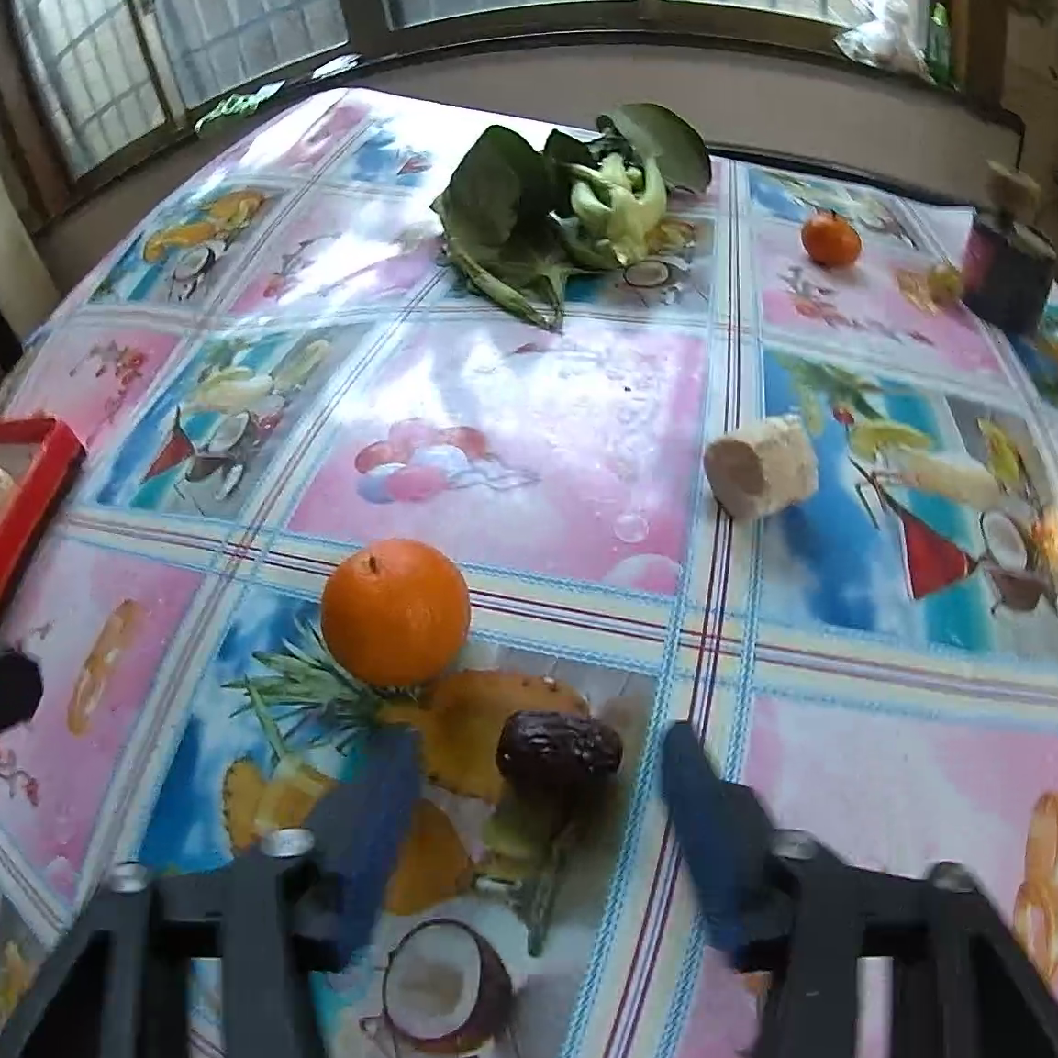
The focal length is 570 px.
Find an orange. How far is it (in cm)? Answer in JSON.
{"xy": [393, 606], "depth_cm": 12.0}
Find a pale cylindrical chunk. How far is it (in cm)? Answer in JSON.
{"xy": [764, 464], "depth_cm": 13.7}
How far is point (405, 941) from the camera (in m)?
0.11
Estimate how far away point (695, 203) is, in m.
0.29
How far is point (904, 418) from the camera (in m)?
0.17
